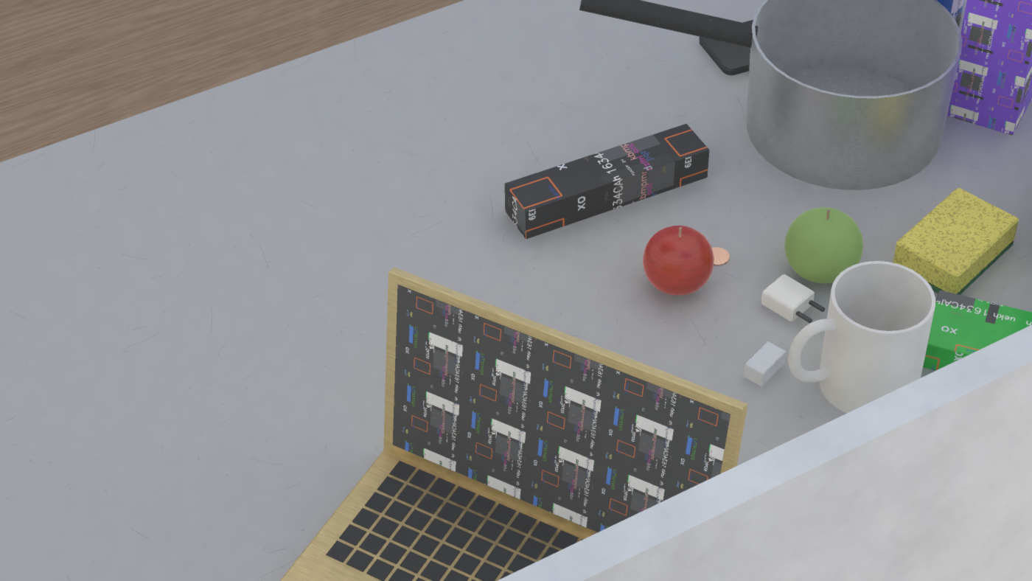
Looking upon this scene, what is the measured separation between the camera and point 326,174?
6.006 feet

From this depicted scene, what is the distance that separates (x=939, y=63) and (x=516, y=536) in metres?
0.694

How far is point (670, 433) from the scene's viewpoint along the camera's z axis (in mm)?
1391

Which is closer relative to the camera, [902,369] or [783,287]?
[902,369]

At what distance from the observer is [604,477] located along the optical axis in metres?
1.449

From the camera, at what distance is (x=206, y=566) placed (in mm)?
1490

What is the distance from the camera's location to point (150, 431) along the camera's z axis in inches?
62.73

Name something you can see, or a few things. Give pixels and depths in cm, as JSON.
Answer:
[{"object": "plug", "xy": [789, 298], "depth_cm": 167.3}, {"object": "box", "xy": [606, 181], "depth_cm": 176.2}]

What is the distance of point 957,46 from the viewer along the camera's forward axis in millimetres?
1791

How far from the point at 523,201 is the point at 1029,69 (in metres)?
0.514

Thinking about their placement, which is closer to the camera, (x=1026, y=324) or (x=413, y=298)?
(x=413, y=298)

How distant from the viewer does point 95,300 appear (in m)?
1.709

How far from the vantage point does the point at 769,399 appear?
5.283 feet

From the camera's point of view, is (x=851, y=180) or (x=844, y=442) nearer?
(x=844, y=442)

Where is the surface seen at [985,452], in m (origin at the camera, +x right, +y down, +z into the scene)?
(0.246, 0.085, 0.978)

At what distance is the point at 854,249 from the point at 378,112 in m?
0.517

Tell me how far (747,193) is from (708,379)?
250 mm

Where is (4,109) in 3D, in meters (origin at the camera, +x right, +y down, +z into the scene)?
(-0.861, -0.304, 3.139)
